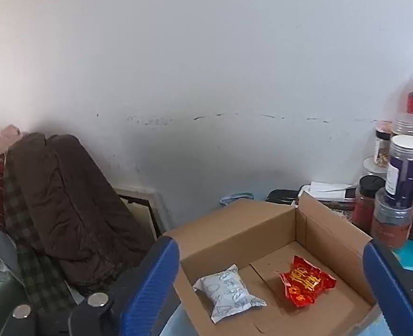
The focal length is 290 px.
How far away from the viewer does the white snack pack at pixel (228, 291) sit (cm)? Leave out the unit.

42

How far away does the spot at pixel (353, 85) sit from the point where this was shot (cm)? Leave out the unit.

55

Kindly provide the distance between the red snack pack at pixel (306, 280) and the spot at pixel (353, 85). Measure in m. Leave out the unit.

0.42

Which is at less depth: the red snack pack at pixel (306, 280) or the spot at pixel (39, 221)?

red snack pack at pixel (306, 280)

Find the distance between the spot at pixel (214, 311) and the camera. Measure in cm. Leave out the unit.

40

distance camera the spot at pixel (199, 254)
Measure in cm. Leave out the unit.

46

